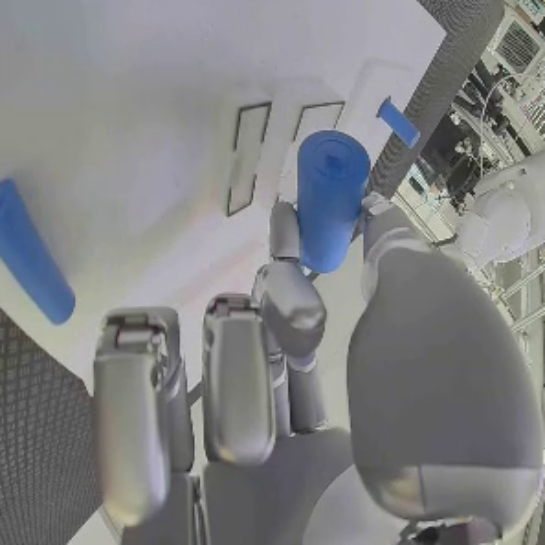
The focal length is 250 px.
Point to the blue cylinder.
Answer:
[334, 195]

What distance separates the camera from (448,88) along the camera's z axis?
35.5 centimetres

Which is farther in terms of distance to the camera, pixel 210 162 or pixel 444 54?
pixel 444 54

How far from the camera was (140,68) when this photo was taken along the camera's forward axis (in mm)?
72

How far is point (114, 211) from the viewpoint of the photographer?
100 mm

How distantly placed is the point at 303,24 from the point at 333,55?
0.036m

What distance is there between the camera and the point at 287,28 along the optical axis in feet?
0.322

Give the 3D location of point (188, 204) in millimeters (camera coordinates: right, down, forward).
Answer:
(-47, -30, 133)

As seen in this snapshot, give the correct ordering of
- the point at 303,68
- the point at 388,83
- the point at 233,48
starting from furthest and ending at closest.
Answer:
1. the point at 388,83
2. the point at 303,68
3. the point at 233,48

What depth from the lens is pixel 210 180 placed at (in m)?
0.134

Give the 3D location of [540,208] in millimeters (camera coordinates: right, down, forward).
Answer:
(378, -84, 211)

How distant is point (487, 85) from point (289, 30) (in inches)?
28.34

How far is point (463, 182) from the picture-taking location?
1.268m

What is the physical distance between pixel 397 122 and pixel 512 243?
0.239 meters

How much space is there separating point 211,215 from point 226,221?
1.6 centimetres

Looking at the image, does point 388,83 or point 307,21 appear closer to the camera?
point 307,21

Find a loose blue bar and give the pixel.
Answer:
(26, 248)

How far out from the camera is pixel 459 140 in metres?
1.187

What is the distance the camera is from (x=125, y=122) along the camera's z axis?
8.0 cm
